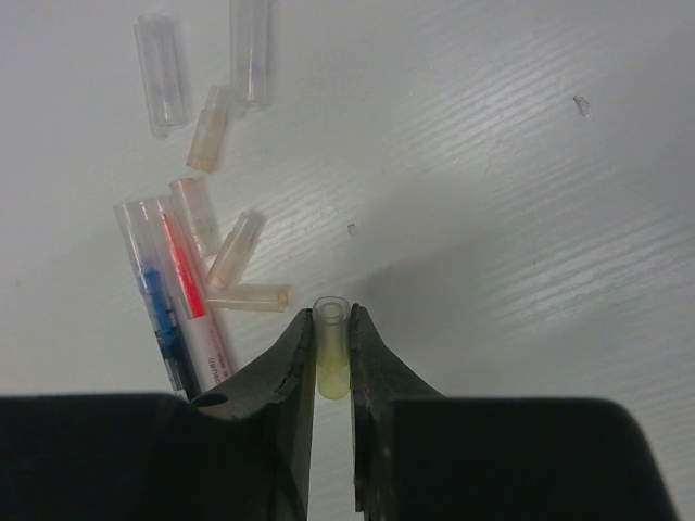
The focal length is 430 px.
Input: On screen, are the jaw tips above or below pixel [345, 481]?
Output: Above
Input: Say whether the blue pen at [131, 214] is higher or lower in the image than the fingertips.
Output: Higher
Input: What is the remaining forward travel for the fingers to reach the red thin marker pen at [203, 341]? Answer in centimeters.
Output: ~1.4 centimeters
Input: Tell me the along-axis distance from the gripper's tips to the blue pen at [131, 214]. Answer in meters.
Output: ~0.054 meters
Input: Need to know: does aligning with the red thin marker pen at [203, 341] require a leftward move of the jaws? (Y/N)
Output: Y
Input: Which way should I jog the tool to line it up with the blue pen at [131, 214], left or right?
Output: Left
